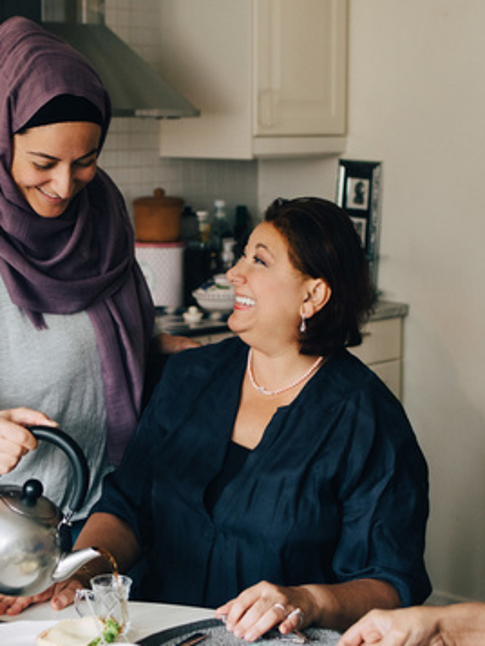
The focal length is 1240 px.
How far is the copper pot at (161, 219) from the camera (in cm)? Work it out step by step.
Edge pixels: (158, 187), (158, 243)
Physical size: about 17.0 cm
Apparent size = 243 - 187 = 56 px
Distance = focal length * physical size / apparent size = 1240 * 17.0 / 56 = 376.4 cm
